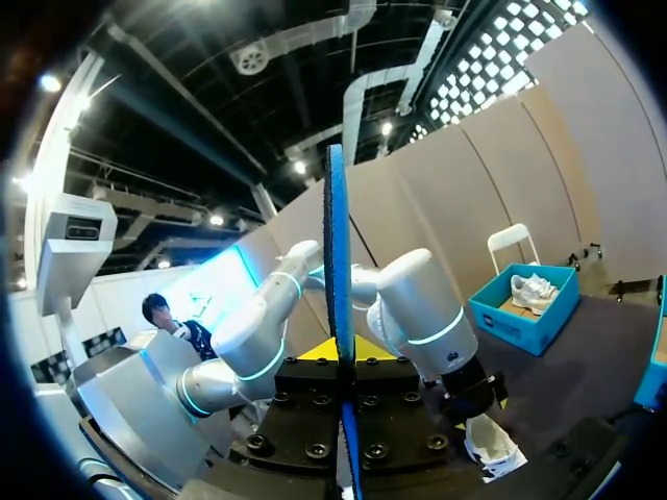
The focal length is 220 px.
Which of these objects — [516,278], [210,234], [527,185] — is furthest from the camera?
[210,234]

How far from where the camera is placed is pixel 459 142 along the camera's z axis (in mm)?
1698

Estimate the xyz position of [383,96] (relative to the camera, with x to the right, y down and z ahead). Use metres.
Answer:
(0.829, -3.823, 4.189)

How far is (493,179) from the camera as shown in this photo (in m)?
1.68

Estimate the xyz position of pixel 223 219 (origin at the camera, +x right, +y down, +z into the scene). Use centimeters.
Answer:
(-344.0, -101.8, 530.4)

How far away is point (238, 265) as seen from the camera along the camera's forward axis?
1.89 meters

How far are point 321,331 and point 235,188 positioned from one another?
4.72 meters

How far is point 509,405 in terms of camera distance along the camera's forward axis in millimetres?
360

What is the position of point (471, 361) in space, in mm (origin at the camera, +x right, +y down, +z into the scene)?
(193, 166, 276)

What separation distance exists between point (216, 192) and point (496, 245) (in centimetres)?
591.8

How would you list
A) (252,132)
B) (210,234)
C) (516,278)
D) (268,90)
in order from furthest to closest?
(210,234)
(252,132)
(268,90)
(516,278)

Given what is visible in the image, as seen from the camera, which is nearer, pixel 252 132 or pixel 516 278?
pixel 516 278

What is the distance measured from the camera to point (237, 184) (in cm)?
493.8

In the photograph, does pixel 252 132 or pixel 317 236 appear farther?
pixel 252 132

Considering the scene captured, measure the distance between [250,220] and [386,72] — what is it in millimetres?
5061

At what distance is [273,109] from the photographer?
11.777 feet

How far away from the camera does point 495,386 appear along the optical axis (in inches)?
11.06

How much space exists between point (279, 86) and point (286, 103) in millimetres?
486

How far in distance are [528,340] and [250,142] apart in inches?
212.19

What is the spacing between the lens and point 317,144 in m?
5.12

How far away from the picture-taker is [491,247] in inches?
68.08

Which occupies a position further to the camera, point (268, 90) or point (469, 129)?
point (268, 90)

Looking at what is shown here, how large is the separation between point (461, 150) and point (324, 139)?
416.5 centimetres
